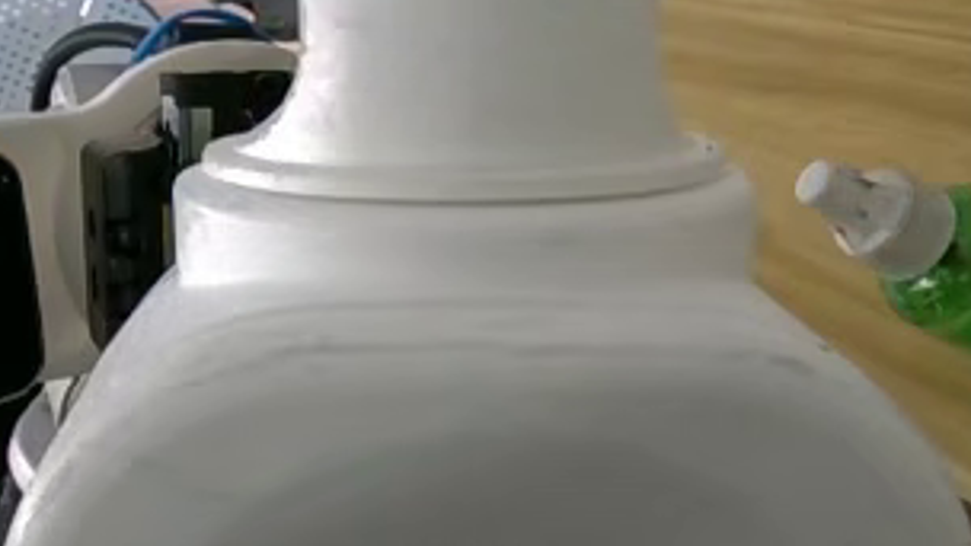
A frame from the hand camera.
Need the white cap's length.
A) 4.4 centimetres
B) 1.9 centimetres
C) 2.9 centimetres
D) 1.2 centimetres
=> A
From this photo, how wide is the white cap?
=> 2.4 centimetres
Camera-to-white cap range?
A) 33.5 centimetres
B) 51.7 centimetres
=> A
